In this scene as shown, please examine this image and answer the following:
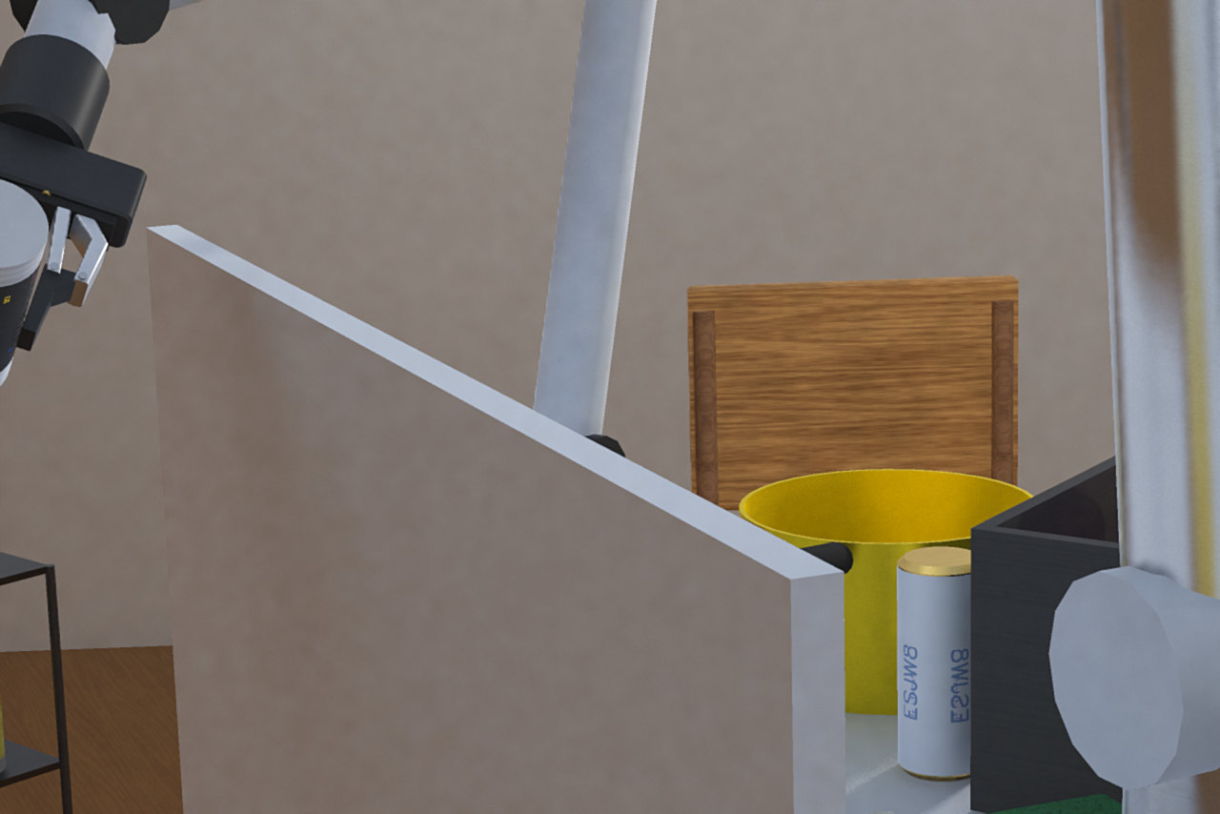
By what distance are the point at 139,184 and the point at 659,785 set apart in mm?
545

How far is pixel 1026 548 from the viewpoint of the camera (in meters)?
1.558

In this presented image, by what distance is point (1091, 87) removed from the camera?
188.52 inches

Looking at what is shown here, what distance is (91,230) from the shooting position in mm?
1425

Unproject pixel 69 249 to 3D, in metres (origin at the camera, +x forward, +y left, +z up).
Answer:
(4.781, 0.936, 0.273)

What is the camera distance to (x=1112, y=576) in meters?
1.261

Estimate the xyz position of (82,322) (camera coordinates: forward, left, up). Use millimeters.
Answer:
(4809, 918, 147)

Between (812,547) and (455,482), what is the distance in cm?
52.2

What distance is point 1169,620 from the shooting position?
1234 millimetres

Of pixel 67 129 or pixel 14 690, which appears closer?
pixel 67 129

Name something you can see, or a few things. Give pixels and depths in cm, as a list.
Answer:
- can [934, 663]: 164.2 cm

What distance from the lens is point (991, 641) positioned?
158.2cm

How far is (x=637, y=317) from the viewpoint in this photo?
15.895 feet

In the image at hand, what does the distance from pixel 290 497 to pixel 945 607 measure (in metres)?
0.401

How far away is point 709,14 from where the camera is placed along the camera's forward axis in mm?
4737

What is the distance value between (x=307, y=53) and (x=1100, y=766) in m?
3.601

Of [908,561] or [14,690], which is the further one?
[14,690]
